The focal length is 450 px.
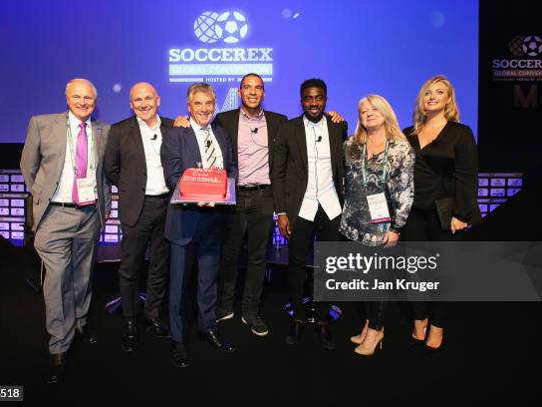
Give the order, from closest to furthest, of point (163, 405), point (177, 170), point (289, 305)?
point (163, 405) → point (177, 170) → point (289, 305)

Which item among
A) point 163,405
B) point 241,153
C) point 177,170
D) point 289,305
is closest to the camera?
point 163,405

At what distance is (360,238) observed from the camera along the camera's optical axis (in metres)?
2.64

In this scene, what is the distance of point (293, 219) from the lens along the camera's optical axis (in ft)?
9.37

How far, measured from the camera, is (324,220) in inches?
112

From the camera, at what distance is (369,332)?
2.79m

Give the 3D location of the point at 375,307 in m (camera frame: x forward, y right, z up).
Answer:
(2.71, 0.63, -0.63)

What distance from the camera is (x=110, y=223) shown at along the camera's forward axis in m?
5.25

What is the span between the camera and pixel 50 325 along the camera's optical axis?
2508 millimetres

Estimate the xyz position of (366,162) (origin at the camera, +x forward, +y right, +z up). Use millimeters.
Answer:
(2608, 551, 240)

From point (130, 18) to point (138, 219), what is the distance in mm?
2908

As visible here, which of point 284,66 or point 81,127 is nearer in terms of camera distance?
point 81,127

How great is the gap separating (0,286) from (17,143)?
1.71 m

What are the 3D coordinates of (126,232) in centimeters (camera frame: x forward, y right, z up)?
(294, -96, -20)

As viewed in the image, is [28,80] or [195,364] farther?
[28,80]

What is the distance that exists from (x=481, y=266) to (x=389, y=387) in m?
2.74

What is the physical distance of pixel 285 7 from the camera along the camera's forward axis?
4.74 meters

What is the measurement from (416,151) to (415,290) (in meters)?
0.93

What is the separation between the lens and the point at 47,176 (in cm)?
252

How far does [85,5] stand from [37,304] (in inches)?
125

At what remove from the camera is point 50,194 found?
2489 millimetres

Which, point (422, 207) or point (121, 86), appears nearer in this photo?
point (422, 207)

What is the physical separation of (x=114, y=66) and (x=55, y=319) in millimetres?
3237
